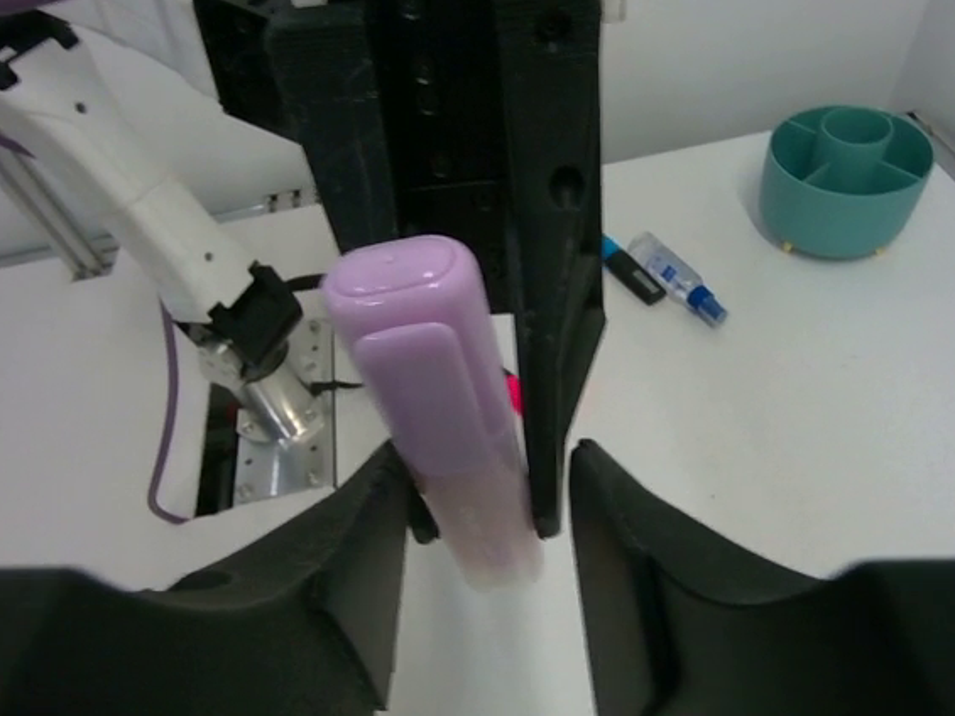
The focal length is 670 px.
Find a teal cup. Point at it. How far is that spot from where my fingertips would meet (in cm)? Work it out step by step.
Where the fingertips would meet: pixel (489, 457), depth ≈ 14.9 cm
Teal cup: pixel (849, 169), depth ≈ 62.0 cm
Forward = object depth - fingertip depth = 62.0 - 14.9 = 47.1 cm
Right of the fingertips ≈ 33.2 cm
Down from the fingertips ≈ -19.6 cm
Distance = √(forward² + right² + down²) = √(47.1² + 33.2² + (-19.6)²) = 60.9 cm
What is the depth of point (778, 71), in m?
0.844
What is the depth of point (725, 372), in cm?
60.2
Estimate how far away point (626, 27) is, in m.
0.771
